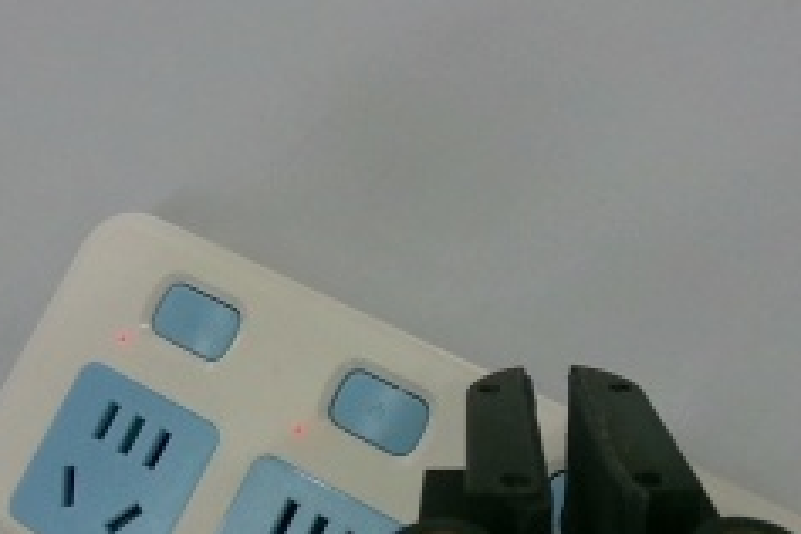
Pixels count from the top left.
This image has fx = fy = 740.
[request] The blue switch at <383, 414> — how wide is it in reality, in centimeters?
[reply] 1 cm, roughly.
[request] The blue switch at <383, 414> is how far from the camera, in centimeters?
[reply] Roughly 14 cm from the viewpoint.
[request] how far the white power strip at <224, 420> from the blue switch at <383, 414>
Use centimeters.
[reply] I get 3 cm.
